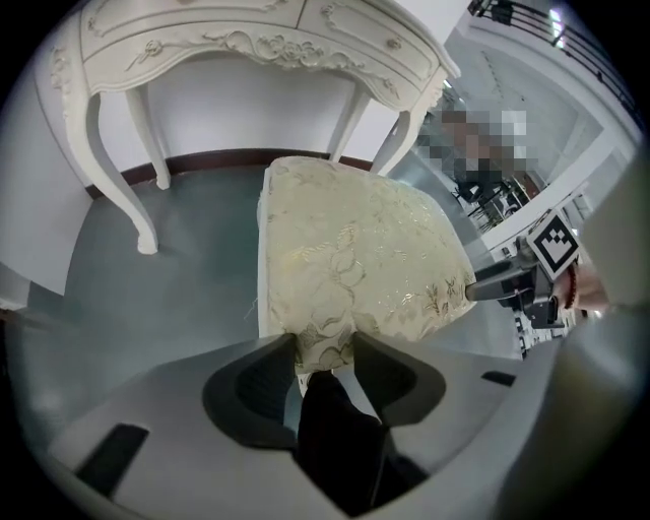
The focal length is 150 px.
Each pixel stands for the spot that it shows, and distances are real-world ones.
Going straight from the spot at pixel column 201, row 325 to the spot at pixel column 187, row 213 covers 472 mm.
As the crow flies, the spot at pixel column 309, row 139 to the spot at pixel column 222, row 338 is 1004 mm.
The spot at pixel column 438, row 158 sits 3464 mm from the camera.
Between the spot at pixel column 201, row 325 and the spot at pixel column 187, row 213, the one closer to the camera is the spot at pixel column 201, row 325.
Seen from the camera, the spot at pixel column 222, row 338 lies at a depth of 392 mm.
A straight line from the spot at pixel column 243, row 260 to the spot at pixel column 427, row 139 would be 6137 mm long.
